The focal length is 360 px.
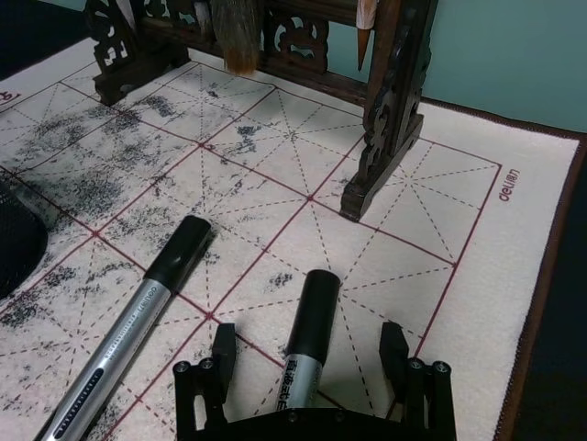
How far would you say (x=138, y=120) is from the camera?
307 mm

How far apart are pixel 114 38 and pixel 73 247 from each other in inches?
7.48

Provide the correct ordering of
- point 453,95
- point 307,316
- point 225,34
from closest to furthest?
point 307,316
point 225,34
point 453,95

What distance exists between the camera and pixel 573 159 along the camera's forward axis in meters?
0.25

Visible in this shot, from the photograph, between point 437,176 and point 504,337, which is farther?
point 437,176

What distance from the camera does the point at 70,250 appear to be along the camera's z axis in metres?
0.22

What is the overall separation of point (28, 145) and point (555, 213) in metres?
0.39

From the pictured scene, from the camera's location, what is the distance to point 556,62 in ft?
0.82

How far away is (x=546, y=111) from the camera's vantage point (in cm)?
27.2

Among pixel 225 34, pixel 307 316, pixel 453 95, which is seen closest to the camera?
pixel 307 316

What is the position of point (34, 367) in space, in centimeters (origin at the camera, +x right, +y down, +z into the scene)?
(-12.8, 7.4, 17.9)

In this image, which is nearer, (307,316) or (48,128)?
(307,316)

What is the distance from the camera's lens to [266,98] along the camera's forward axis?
318 millimetres

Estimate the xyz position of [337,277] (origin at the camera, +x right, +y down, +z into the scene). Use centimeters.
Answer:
(2.4, 3.0, 19.1)

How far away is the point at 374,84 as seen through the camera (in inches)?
7.91

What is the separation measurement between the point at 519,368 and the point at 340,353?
0.08m

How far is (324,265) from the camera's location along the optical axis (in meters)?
0.21

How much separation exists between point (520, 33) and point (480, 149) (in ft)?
0.27

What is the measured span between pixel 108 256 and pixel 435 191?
21.3cm

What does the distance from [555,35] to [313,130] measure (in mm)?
176

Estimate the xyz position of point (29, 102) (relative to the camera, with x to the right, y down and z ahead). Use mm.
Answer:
(-245, -111, 335)

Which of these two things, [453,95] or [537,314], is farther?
[453,95]

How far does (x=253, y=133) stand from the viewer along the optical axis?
288 mm
